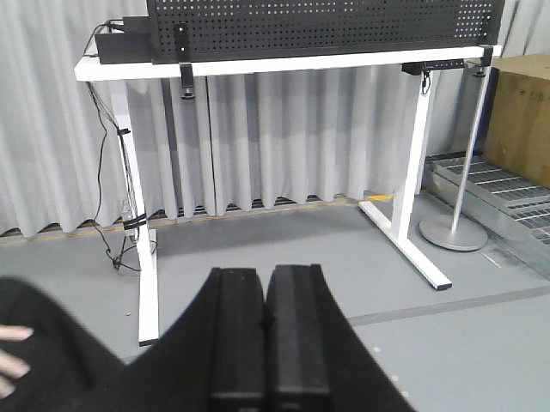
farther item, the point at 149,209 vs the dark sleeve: The point at 149,209.
